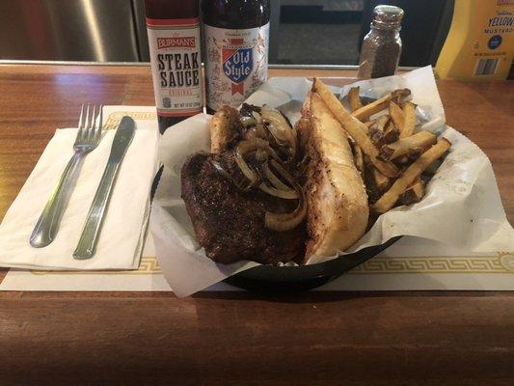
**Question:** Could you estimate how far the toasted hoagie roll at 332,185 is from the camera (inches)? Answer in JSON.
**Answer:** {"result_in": 20.9}

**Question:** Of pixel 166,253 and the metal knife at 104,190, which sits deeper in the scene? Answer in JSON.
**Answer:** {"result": "metal knife at 104,190"}

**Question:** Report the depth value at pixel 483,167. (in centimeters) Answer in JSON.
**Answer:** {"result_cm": 58.3}

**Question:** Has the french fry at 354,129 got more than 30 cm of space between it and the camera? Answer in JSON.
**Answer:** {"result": true}

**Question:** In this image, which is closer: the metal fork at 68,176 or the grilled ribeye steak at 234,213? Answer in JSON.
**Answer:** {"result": "grilled ribeye steak"}

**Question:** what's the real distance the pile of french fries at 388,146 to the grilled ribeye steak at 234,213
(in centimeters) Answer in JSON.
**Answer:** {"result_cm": 15.5}

